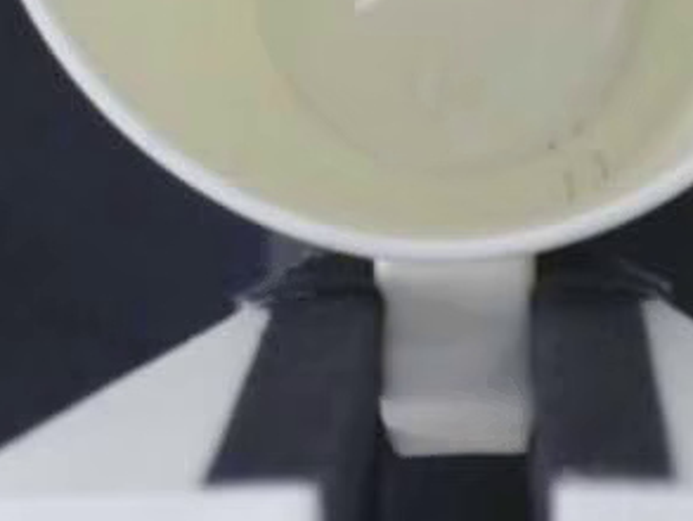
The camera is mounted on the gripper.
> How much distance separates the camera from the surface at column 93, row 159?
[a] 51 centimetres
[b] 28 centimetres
[b] 28 centimetres
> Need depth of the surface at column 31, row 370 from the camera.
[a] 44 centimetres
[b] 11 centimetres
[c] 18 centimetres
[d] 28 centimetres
[d] 28 centimetres
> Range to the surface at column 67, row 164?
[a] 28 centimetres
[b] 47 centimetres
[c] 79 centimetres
[a] 28 centimetres
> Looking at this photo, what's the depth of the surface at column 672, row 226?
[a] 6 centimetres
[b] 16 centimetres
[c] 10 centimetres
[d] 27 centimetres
[d] 27 centimetres
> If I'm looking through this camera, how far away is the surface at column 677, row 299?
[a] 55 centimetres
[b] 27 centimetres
[b] 27 centimetres
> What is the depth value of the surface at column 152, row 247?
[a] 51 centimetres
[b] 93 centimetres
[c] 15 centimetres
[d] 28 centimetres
[d] 28 centimetres
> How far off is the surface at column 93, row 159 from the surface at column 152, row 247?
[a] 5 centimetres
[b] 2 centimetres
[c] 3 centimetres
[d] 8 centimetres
[b] 2 centimetres
